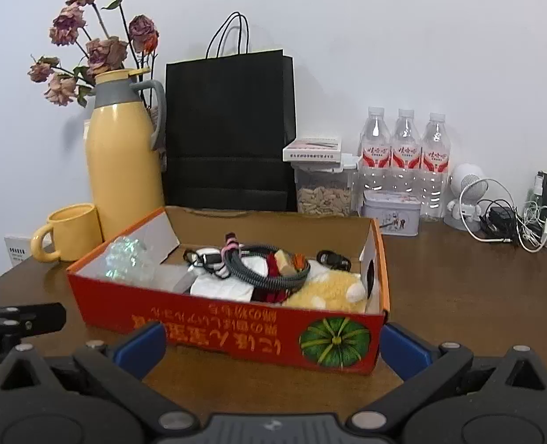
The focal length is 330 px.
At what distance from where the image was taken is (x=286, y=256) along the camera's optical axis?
1.113ft

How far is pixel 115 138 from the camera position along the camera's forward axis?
1.648 ft

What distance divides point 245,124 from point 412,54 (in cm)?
37.5

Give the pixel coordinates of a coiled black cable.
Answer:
(269,270)

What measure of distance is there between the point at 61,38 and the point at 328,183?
650 mm

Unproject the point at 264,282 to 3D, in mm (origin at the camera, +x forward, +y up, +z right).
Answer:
(300, -56, -9)

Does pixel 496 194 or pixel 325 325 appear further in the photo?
pixel 496 194

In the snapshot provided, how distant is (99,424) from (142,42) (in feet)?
2.058

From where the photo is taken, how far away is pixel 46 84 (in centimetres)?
77.7

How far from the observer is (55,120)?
0.811 m

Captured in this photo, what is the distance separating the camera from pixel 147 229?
0.460 metres

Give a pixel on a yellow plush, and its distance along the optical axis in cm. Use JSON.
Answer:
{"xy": [331, 290], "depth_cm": 30.0}

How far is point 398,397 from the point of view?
6.0cm

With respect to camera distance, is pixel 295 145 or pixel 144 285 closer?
pixel 144 285

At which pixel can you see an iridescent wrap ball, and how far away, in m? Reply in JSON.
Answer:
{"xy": [126, 262], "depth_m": 0.300}

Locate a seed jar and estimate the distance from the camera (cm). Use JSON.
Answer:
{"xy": [324, 189], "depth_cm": 58.2}

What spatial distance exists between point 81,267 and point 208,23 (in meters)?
0.596

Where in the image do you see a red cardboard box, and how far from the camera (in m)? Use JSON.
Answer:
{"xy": [230, 326], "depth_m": 0.271}

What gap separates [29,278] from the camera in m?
0.432

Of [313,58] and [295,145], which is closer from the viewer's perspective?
[295,145]

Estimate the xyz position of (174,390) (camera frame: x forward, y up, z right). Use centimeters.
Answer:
(24.9, -14.5, -8.6)

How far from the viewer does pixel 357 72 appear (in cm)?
61.3
